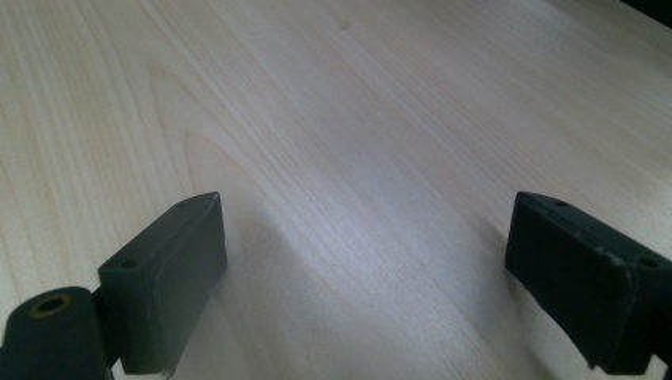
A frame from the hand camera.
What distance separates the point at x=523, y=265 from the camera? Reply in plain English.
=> 8.3 cm, roughly.
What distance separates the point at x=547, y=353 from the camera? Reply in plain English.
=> 9.0 cm, roughly.
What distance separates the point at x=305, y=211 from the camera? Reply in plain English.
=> 11.0 cm, roughly.
